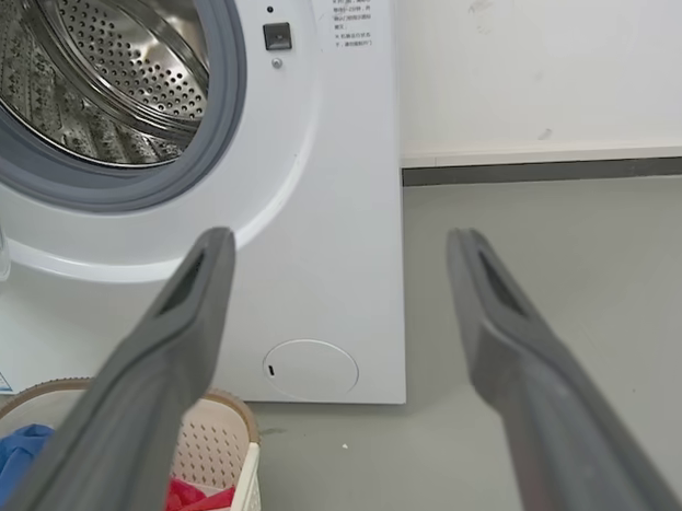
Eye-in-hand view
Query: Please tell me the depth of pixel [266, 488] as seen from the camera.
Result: I'd say 25.5 in.
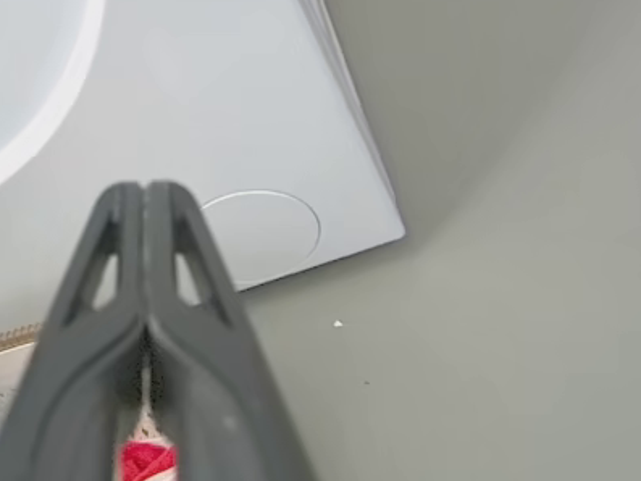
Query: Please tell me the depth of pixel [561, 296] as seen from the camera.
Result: I'd say 25.3 in.
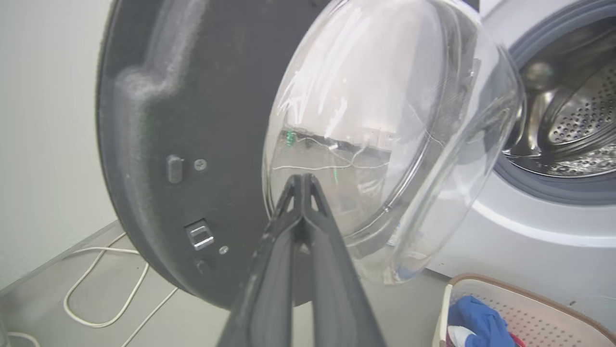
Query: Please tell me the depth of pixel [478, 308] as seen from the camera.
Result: I'd say 15.8 in.
